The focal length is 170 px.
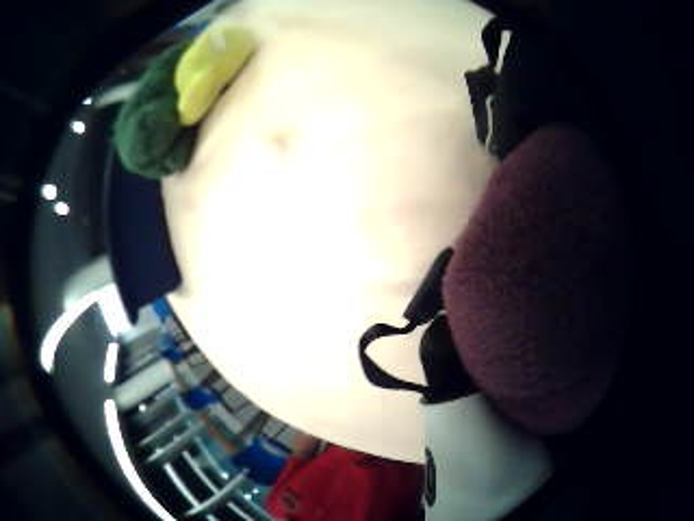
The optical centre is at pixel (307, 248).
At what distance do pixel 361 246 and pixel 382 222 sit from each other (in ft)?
0.047

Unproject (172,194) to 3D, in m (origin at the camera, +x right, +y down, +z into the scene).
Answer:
(-0.173, -0.070, 0.170)

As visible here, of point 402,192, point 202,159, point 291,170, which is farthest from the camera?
point 202,159

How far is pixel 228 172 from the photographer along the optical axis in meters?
0.105

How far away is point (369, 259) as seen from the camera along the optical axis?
0.073 meters

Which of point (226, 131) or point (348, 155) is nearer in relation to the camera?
point (348, 155)

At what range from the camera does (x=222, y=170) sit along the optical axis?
0.108 metres

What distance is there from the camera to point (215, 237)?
0.131m

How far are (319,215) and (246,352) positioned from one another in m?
0.171

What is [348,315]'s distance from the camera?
86 millimetres

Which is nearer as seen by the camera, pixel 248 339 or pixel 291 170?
pixel 291 170

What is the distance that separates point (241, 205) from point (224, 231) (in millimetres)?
31

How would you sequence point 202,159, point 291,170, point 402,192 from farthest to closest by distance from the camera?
point 202,159, point 291,170, point 402,192

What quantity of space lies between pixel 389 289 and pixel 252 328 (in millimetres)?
121

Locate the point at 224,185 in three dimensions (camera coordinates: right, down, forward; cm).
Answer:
(-6.2, -4.7, 11.1)

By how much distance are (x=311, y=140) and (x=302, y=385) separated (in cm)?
18.5

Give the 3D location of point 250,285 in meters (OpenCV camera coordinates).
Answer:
(-0.044, 0.027, 0.121)

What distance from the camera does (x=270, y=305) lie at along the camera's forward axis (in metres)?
0.116

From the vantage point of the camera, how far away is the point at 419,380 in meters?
0.070

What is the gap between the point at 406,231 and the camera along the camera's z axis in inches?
2.44

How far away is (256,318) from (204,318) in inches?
5.13

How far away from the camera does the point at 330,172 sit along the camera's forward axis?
72 millimetres
